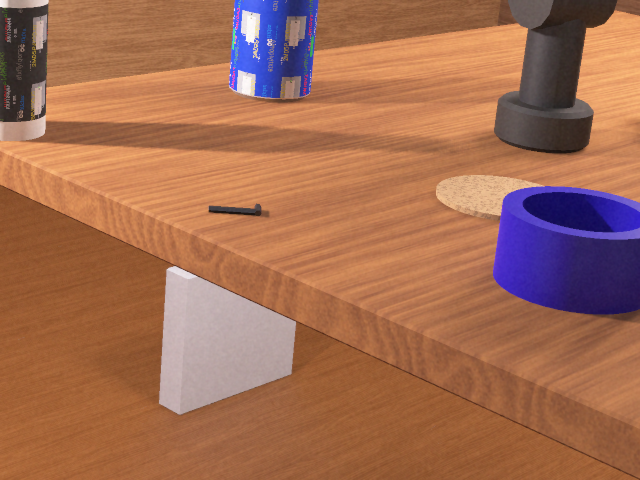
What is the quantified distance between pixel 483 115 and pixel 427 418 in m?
1.38

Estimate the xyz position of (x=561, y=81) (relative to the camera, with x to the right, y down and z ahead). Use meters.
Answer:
(0.200, -0.131, 1.179)

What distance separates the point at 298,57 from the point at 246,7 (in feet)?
0.21

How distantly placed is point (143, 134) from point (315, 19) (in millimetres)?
220

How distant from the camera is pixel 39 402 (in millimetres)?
2519

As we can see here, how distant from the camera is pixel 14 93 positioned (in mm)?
1068

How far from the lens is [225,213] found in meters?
0.96

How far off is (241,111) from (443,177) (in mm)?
218

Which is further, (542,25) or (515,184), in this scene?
(542,25)

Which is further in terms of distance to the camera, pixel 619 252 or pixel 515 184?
pixel 515 184

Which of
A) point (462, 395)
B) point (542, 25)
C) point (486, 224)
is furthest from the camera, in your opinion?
point (542, 25)

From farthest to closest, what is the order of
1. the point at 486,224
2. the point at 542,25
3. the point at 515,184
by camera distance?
the point at 542,25 > the point at 515,184 > the point at 486,224

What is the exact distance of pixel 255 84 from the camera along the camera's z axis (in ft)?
4.12

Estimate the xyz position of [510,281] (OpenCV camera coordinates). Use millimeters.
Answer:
(117, 25, 871)

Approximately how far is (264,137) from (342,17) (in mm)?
3189

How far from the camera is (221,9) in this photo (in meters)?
3.96

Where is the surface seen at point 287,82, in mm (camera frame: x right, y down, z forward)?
(-29, -139, 1256)

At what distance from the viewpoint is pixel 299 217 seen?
97.1 centimetres

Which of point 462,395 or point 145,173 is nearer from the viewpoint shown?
point 462,395

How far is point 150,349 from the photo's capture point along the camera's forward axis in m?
2.77

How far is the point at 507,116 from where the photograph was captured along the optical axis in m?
1.19

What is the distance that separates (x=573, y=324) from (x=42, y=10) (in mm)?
478

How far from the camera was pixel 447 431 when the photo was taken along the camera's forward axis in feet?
8.38
